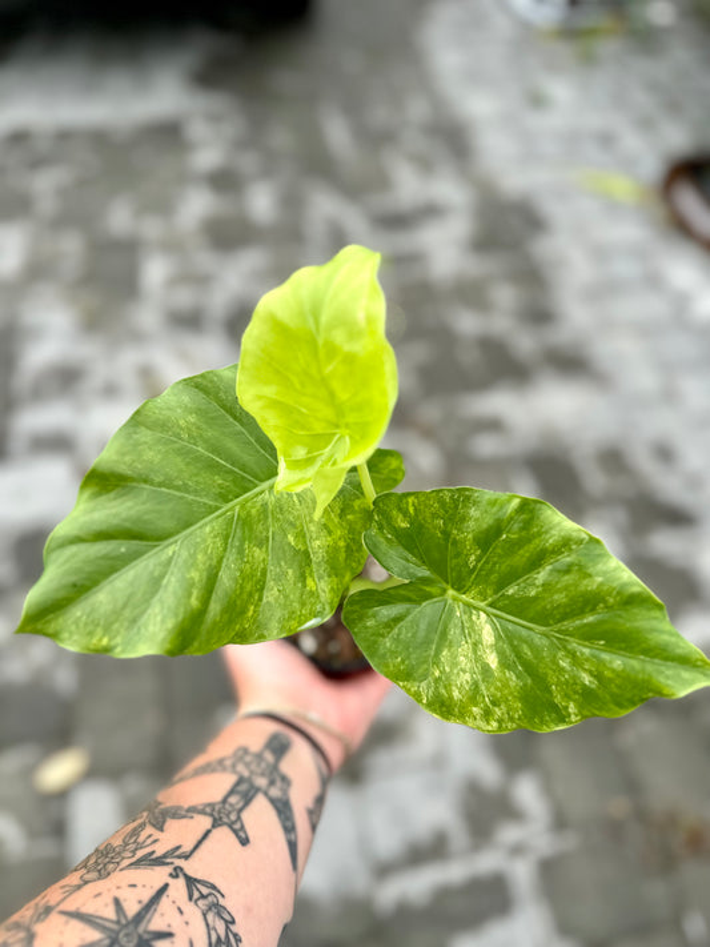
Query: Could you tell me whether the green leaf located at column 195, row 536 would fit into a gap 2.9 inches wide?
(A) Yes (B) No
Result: B
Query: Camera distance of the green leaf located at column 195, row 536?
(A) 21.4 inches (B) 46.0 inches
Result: A
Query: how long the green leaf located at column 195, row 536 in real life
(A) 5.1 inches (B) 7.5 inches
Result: B
